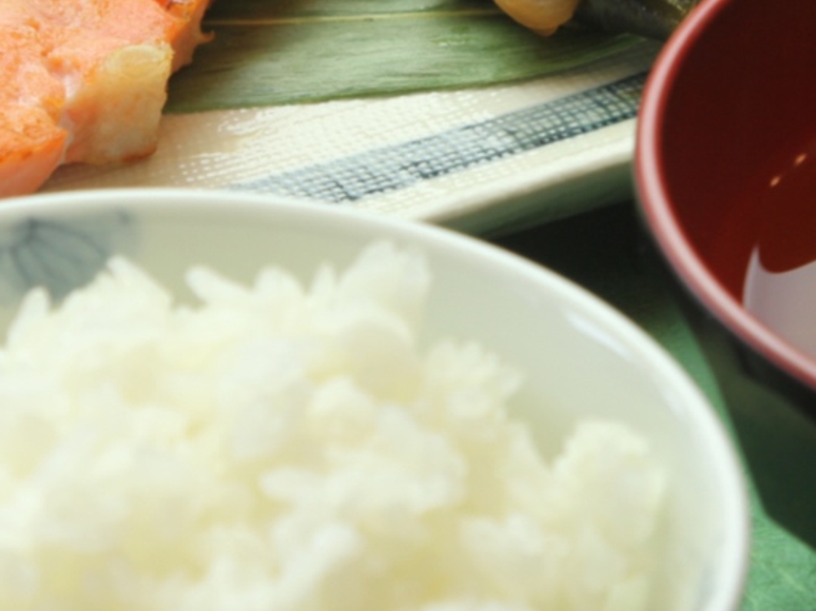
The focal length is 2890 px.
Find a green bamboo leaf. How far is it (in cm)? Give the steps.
Pixel: (368, 32)
Endpoints: (212, 36), (650, 45)
Size in the image = √((650 − 212)² + (45 − 36)²) = 438 px
True size ≈ 6.5 cm
Depth = focal length × true size / size in the image = 2890 × 6.5 / 438 = 42.9 cm
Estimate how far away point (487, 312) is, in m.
0.31
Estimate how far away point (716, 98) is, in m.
0.31
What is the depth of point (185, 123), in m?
0.41
